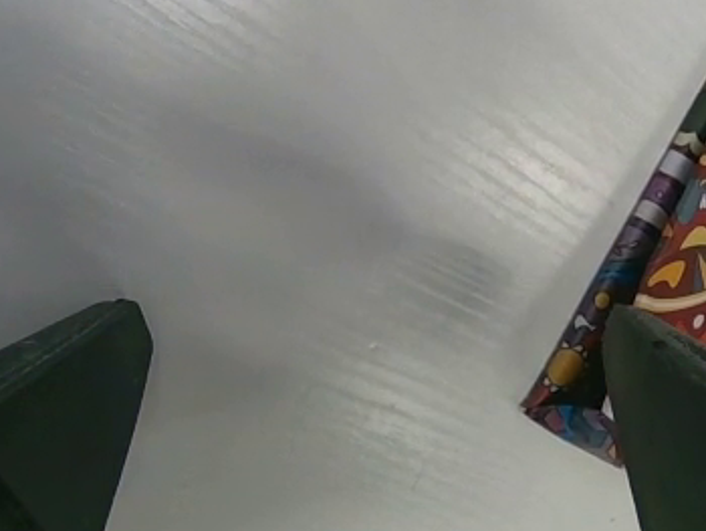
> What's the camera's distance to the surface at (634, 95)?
Around 17.9 cm
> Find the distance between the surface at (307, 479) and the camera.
Around 17.9 cm
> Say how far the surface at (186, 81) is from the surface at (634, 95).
Around 10.3 cm
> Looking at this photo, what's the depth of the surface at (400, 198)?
Around 16.5 cm
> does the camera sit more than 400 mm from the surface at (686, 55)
No
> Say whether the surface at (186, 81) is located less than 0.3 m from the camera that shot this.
Yes
